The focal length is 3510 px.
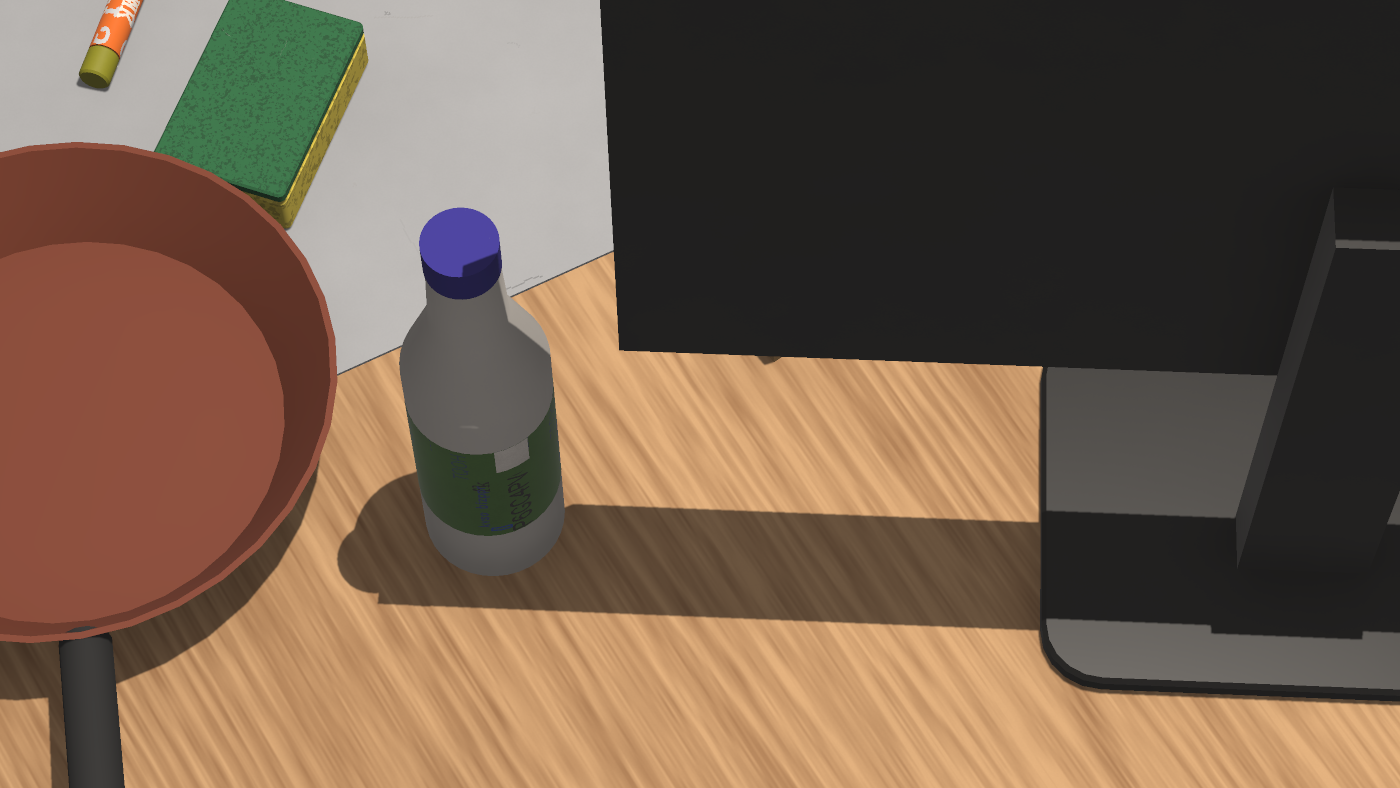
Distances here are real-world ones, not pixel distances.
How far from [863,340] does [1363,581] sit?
0.26 metres

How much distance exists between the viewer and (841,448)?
152.2 cm

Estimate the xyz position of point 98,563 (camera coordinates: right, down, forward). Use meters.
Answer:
(-0.256, 0.072, 1.492)

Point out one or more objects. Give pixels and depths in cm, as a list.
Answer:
- bottle (480, 406): 136.5 cm

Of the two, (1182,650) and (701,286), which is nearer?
(701,286)

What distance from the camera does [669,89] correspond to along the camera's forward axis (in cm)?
122.2

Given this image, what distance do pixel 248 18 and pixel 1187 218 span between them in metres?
0.50

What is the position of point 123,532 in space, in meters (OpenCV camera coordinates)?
(-0.246, 0.059, 1.499)

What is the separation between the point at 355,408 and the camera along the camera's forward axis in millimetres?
1532

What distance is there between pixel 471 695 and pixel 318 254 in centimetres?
22.5

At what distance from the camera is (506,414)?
4.500ft

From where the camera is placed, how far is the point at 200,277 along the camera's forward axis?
155.7 cm

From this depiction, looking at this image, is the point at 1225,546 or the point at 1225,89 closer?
the point at 1225,89

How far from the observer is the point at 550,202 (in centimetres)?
157.9

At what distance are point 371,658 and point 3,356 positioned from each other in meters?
0.22

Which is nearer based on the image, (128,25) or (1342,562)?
(1342,562)

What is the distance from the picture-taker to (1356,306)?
1280mm

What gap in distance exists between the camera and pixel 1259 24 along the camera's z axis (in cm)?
116.9
